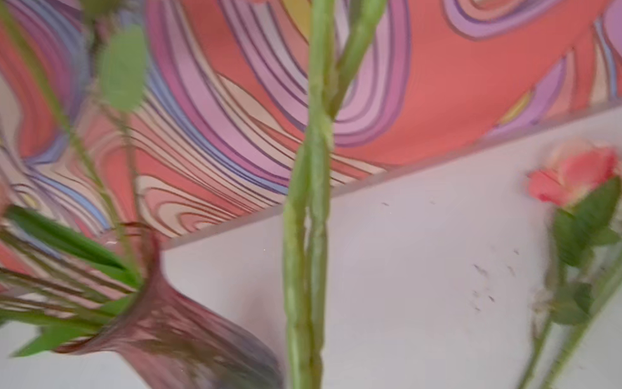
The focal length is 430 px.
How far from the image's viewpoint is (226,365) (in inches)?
13.92

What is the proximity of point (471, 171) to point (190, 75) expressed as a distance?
351 mm

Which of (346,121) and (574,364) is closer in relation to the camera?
(574,364)

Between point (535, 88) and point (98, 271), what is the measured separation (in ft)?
1.650

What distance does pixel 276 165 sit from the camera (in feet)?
1.944

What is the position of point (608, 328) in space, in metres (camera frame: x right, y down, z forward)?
(0.243, 0.104, 0.352)

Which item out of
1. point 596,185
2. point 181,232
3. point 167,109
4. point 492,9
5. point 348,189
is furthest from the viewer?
point 181,232

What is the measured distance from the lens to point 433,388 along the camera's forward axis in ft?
1.223

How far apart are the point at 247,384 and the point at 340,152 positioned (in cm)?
31.1

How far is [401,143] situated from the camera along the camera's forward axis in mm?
570

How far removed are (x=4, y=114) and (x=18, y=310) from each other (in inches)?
15.90

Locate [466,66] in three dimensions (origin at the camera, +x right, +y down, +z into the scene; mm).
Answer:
(178, -138, 503)

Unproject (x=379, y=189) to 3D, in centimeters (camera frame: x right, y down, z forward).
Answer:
(8.6, -0.5, 55.1)

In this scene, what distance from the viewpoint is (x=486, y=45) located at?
0.487 m

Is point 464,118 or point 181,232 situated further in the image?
point 181,232

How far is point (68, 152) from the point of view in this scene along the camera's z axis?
57.8cm

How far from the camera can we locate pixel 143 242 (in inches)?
11.50

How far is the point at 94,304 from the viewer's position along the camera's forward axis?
0.951 feet

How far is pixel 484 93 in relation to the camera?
0.524 m

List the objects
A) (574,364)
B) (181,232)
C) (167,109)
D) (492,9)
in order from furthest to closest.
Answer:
1. (181,232)
2. (167,109)
3. (492,9)
4. (574,364)

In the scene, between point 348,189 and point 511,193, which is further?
point 348,189

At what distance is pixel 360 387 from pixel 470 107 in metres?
0.339

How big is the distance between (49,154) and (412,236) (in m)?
0.494
